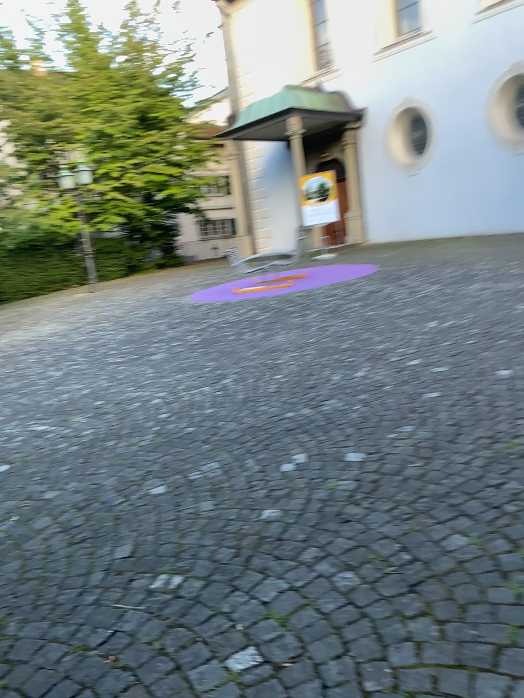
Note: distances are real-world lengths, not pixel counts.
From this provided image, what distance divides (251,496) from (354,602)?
3.27 ft

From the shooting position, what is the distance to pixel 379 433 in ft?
10.8

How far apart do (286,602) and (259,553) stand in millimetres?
359

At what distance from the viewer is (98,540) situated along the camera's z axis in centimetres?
267

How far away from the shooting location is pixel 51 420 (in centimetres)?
472

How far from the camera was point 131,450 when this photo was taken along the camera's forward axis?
3736 mm

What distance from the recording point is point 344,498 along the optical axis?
104 inches

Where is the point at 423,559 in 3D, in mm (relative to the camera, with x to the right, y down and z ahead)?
(579, 777, 2068)

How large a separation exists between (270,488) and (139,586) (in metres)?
0.85

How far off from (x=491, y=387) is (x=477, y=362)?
1.90 feet

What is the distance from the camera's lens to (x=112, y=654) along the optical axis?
1900 millimetres

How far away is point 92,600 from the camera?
2.22 m

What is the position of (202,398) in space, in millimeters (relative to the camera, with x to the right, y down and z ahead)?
(-461, 445, 4543)

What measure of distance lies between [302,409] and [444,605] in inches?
85.4

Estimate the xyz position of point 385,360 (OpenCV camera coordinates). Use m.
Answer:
(1.01, 0.15, 4.74)

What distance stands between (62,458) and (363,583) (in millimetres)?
2474

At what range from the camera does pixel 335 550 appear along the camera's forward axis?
2234 mm

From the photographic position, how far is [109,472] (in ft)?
11.3

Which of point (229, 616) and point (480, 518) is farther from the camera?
point (480, 518)
